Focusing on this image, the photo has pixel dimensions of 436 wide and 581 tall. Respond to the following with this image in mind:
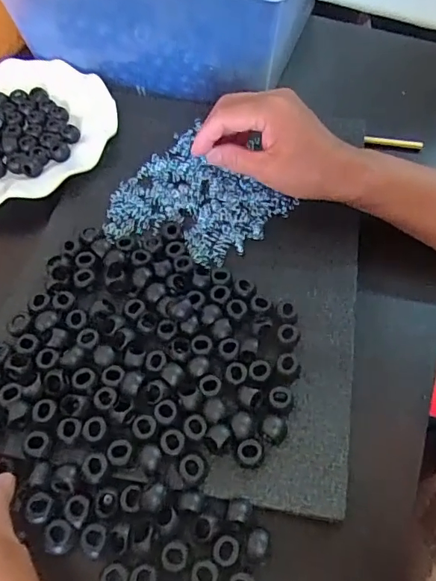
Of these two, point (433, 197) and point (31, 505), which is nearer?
point (31, 505)

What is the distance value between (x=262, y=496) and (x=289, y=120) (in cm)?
25.1

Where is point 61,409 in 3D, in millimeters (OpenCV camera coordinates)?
(-95, 71, 317)

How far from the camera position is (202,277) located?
1.185 ft

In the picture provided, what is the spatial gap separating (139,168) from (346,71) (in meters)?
0.365

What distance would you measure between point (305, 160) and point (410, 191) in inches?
3.22

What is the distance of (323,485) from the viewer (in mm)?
299

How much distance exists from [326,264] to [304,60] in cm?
37.6

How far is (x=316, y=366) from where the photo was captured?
1.103ft

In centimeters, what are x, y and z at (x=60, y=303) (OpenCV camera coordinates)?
(-11.0, 0.8, 35.7)

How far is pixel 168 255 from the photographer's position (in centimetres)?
37.4

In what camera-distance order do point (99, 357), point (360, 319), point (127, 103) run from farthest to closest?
point (127, 103), point (360, 319), point (99, 357)

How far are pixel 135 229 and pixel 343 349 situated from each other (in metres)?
0.186

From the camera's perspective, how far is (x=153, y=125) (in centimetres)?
46.8

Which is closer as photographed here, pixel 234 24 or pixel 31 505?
pixel 31 505

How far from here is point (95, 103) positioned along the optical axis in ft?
1.553

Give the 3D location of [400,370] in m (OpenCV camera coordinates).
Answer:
(0.131, 0.057, 0.356)

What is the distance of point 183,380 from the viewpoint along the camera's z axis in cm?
32.4

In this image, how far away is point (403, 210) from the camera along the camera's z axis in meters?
0.362

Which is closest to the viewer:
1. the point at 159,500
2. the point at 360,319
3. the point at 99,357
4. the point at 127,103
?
the point at 159,500

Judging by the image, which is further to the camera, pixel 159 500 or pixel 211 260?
pixel 211 260

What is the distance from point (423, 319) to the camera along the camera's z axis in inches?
14.28

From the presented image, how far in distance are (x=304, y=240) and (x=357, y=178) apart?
6.5 centimetres
